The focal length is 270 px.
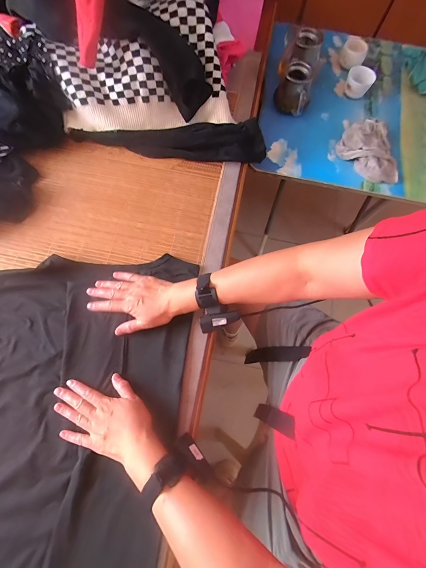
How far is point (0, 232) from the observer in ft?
1.839

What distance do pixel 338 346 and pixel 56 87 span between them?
2.543ft

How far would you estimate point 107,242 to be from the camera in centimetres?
55.4

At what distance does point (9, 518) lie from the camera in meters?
0.405

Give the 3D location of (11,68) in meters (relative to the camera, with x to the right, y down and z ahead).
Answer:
(-0.435, -0.465, 0.581)

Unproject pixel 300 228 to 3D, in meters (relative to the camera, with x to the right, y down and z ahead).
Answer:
(0.457, -0.288, 1.403)

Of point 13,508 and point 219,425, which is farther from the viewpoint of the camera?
point 219,425

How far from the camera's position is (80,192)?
600 millimetres

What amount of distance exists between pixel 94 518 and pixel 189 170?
663 mm

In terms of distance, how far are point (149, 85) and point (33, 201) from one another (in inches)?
14.26

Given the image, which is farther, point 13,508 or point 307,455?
point 13,508

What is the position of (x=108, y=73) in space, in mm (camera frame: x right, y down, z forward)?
(-230, -460, 589)

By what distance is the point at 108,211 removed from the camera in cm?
57.8

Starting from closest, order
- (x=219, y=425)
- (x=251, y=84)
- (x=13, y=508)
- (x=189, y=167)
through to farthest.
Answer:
(x=13, y=508) → (x=189, y=167) → (x=251, y=84) → (x=219, y=425)

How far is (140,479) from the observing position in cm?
35.8

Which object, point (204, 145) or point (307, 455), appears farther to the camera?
point (204, 145)

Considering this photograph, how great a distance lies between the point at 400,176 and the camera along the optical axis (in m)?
0.677

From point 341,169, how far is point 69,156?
663 millimetres

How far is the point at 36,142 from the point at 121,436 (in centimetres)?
62.2

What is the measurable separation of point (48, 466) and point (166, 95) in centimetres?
76.2

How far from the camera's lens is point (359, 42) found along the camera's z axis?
797 millimetres

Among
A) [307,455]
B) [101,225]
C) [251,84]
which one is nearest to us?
[307,455]

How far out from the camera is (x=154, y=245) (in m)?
0.554
